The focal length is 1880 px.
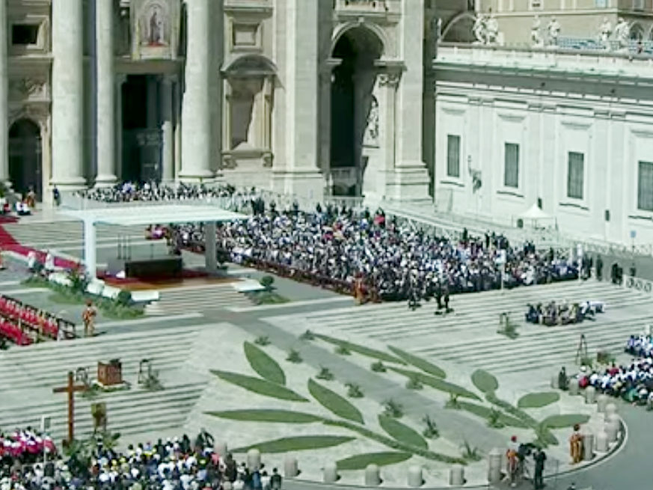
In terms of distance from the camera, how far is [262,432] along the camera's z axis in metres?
51.1

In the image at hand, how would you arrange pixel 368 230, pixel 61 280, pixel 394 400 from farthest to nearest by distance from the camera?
1. pixel 368 230
2. pixel 61 280
3. pixel 394 400

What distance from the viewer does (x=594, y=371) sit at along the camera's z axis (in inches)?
2278

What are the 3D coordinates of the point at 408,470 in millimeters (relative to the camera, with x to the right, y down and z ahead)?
(2087, 5727, 47576)

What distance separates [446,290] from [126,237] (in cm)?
1547

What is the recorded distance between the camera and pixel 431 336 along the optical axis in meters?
61.3

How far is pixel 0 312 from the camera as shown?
57963 millimetres

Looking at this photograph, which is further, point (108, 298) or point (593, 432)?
point (108, 298)

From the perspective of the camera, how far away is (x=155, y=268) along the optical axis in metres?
65.7

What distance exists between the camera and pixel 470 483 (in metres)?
47.5

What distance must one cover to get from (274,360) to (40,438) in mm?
11028

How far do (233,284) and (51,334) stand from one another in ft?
35.0

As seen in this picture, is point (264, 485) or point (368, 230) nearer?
point (264, 485)

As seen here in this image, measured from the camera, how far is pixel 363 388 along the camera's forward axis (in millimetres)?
54979

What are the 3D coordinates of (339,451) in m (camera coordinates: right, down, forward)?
(0.36, 5.47, 49.66)

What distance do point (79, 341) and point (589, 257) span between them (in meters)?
24.3

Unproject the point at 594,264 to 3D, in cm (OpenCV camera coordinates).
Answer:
(1014, 74, 7154)

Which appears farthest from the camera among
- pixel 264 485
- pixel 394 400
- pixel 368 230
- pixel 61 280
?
pixel 368 230

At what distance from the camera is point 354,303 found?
210 feet

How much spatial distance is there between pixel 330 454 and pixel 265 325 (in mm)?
11740

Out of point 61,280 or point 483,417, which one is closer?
point 483,417

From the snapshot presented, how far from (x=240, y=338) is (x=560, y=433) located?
11430 mm

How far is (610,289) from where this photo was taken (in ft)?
223
